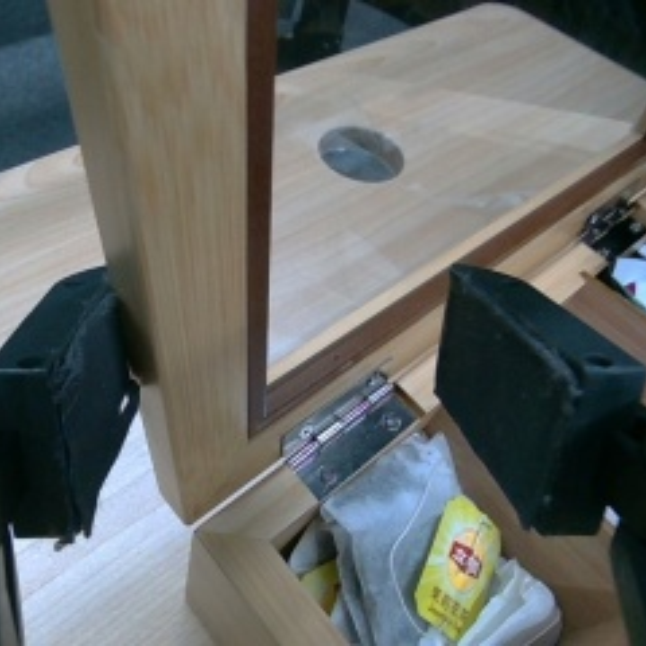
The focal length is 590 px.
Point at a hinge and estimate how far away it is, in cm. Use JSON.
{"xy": [353, 426], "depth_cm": 14.9}
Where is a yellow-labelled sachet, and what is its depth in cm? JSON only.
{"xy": [456, 574], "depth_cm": 14.9}
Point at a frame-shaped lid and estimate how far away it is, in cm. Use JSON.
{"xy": [168, 60], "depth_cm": 6.4}
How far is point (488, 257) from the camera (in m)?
0.17
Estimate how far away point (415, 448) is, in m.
0.16
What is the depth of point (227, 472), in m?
0.13
